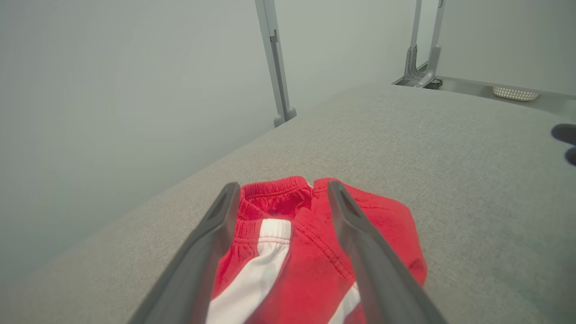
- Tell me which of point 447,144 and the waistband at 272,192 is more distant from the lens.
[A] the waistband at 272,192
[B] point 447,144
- B
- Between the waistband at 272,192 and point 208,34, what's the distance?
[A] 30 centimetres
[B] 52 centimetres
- B
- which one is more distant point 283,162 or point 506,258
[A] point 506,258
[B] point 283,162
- B
